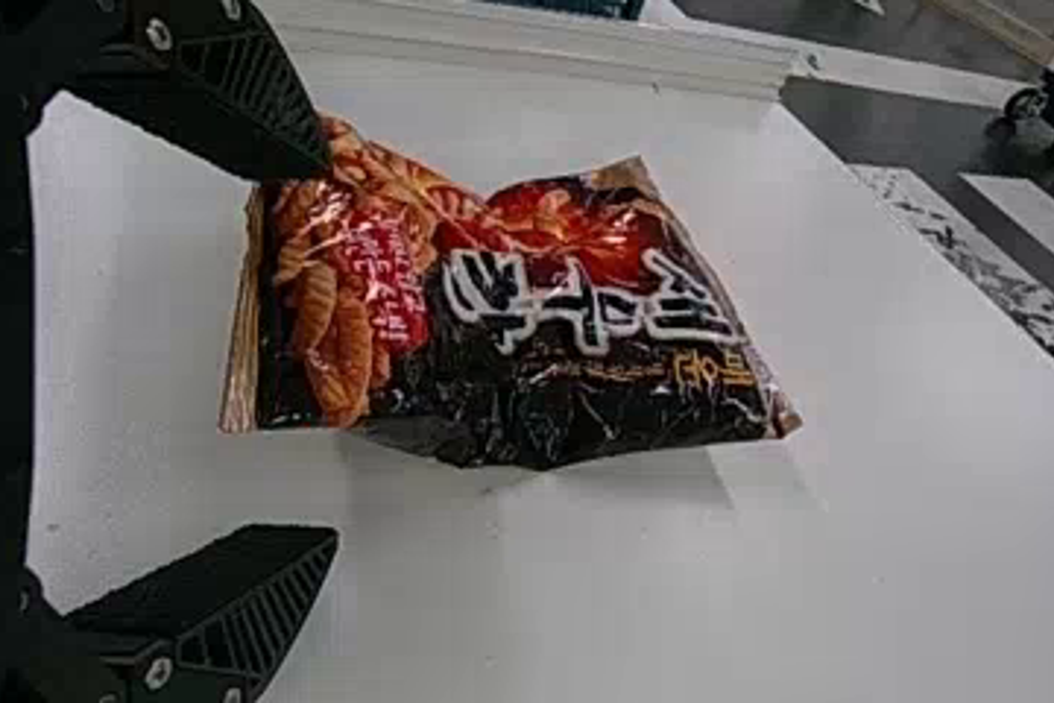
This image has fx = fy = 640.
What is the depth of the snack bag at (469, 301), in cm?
22.8
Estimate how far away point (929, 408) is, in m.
0.330
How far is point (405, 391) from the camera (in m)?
0.186
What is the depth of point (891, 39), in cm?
449.2
